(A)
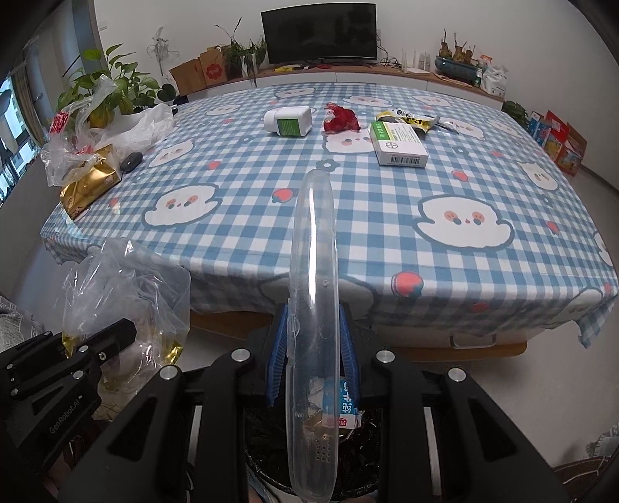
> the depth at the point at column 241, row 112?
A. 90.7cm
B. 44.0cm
B. 44.0cm
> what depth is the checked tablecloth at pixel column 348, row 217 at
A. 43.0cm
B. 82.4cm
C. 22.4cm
C. 22.4cm
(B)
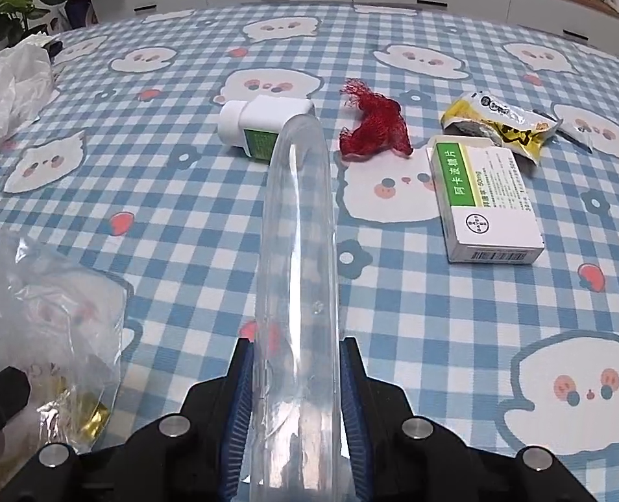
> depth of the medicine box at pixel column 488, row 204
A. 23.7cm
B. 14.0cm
A. 23.7cm
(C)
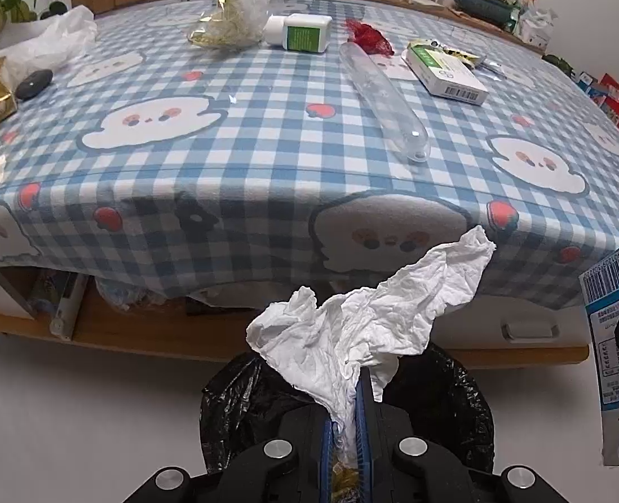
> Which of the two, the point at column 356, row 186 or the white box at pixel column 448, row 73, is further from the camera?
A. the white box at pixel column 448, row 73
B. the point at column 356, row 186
A. the white box at pixel column 448, row 73
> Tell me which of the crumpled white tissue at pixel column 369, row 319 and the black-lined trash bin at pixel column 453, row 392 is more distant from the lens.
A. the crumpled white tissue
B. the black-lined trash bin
B. the black-lined trash bin
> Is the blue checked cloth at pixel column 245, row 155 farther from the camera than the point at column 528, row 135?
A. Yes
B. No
B. No
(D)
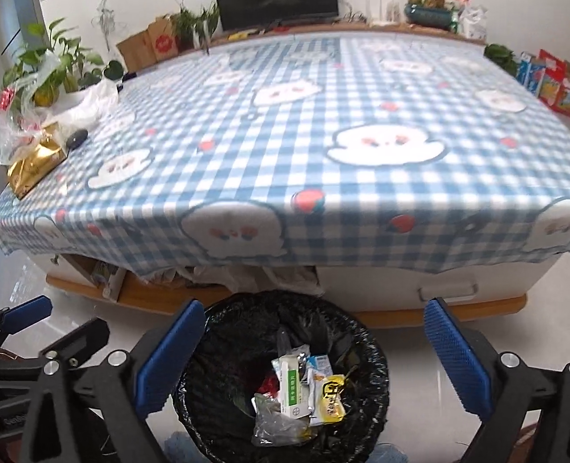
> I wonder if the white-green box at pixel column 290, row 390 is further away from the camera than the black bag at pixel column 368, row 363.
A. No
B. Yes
B. Yes
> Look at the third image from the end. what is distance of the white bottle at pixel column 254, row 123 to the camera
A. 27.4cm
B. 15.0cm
A. 27.4cm
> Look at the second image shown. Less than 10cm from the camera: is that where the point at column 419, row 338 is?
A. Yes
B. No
B. No
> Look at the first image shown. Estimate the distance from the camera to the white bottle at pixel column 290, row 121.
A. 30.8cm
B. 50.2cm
A. 30.8cm
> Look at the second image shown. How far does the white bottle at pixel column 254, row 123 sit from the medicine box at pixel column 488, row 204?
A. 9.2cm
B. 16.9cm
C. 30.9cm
B. 16.9cm
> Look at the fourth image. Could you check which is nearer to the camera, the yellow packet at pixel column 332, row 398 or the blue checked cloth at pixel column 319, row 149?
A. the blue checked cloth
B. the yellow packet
A. the blue checked cloth
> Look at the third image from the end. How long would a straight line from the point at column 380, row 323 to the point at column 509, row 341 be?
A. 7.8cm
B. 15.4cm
A. 7.8cm
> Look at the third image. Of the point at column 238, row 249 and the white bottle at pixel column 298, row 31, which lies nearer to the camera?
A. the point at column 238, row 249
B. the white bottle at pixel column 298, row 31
A. the point at column 238, row 249
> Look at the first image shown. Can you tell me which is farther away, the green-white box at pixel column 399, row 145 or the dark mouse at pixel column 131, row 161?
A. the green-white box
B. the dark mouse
B. the dark mouse
